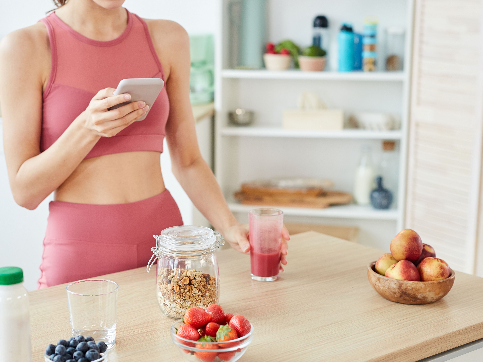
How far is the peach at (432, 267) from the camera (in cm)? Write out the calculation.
Edges: (417, 269), (450, 269)
Real size ≈ 6.1 cm
Size in the image = 450 - 417 = 33 px
Focal length ≈ 610 px
Distance = focal length · real size / size in the image = 610 · 6.1 / 33 = 112.8 cm
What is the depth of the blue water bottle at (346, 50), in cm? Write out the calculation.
Edges: (345, 22), (345, 71)
Real size ≈ 24.3 cm
Size in the image = 71 - 22 = 49 px
Distance = focal length · real size / size in the image = 610 · 24.3 / 49 = 302.5 cm
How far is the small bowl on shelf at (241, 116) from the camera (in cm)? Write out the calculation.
Edges: (228, 116), (253, 116)
Real size ≈ 13.2 cm
Size in the image = 253 - 228 = 25 px
Distance = focal length · real size / size in the image = 610 · 13.2 / 25 = 322.1 cm
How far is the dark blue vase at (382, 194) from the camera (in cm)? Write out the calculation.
Edges: (381, 176), (381, 209)
Real size ≈ 16.7 cm
Size in the image = 209 - 176 = 33 px
Distance = focal length · real size / size in the image = 610 · 16.7 / 33 = 308.7 cm
